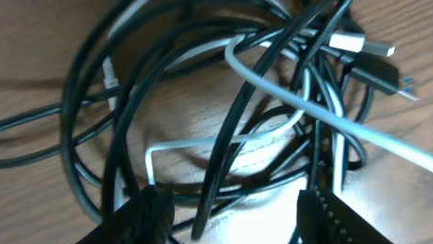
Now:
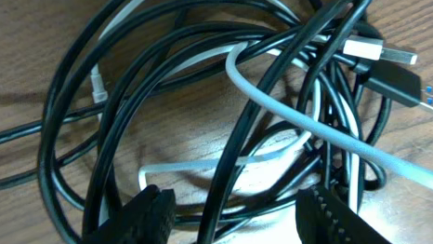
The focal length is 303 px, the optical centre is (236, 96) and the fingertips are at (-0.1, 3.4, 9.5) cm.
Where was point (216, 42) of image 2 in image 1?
[216, 35]
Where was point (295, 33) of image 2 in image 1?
[284, 27]
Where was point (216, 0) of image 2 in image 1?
out of view
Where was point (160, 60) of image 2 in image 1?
[166, 51]
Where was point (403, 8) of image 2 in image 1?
[387, 7]
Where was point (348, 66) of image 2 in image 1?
[335, 58]
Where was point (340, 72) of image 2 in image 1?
[327, 63]
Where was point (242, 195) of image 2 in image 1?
[239, 175]
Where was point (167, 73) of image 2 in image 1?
[172, 63]
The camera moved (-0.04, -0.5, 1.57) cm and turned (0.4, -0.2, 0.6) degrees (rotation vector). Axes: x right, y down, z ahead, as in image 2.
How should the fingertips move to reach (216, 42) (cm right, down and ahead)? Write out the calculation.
Same point in image 1: (216, 35)
Lens distortion: small
Corrected for the turn = (216, 35) rotated by (-0.4, 0.2, -0.6) degrees = (216, 37)
Disparity in y = 37 − 42 = -5 px, too small to triangulate
Estimated depth ≈ 13.2 cm
Right of the camera = (x − centre x) × depth ÷ focal length = (216 − 236) × 13.2 ÷ 303 = -0.9 cm
Down from the camera = (y − centre y) × depth ÷ focal length = (42 − 96) × 13.2 ÷ 303 = -2.4 cm
From the fingertips = (right, down, depth) − fingertips = (-0.9, -2.4, 13.2) − (-0.1, 3.4, 9.5) = (-0.8, -5.8, 3.7) cm
Between the fingers? no
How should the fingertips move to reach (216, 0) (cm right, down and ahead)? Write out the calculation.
Same point in image 1: out of view, so can't triangulate
Estimated depth ≈ 13.4 cm
Right of the camera = (x − centre x) × depth ÷ focal length = (216 − 236) × 13.4 ÷ 303 = -0.9 cm
Down from the camera = (y − centre y) × depth ÷ focal length = (0 − 96) × 13.4 ÷ 303 = -4.2 cm
From the fingertips = (right, down, depth) − fingertips = (-0.9, -4.2, 13.4) − (-0.1, 3.4, 9.5) = (-0.8, -7.6, 3.9) cm
Between the fingers? no
